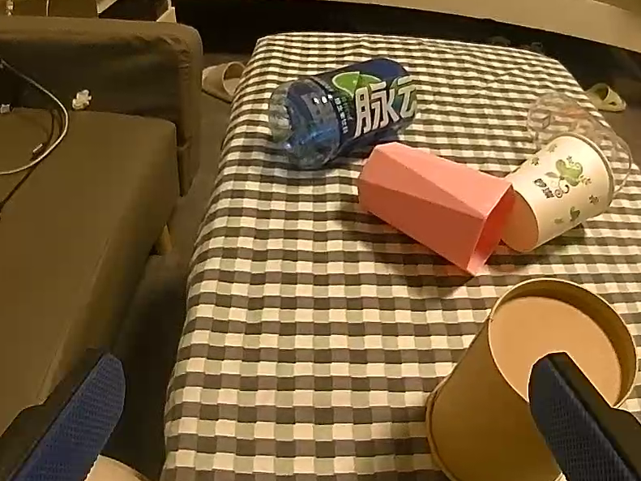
Ignore everything else; how wide is the blue bottle near x=323, y=118? [m]

0.06

If I drew a straight line from the blue bottle near x=323, y=118 to the brown paper cup near x=485, y=440, how long would it be? [m]

0.25

Tell me which of the blue bottle near x=323, y=118 and the brown paper cup near x=485, y=440 is more distant from the lens.

blue bottle

what length is the blue bottle near x=323, y=118
[m]

0.12

